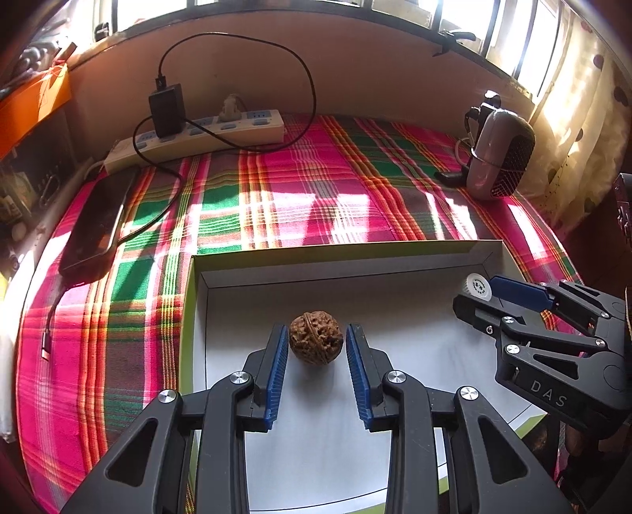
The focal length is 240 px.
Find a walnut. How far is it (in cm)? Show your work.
Pixel: (316, 338)
Edges: (316, 310), (316, 364)
Size in the image = 364 - 310 = 54 px
True size: about 2.8 cm
Distance = focal length * true size / size in the image = 240 * 2.8 / 54 = 12.4 cm
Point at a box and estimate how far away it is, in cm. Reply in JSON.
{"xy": [319, 461], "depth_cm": 10.0}
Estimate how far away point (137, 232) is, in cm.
17.5
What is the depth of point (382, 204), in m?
0.225
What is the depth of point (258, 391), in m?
0.073
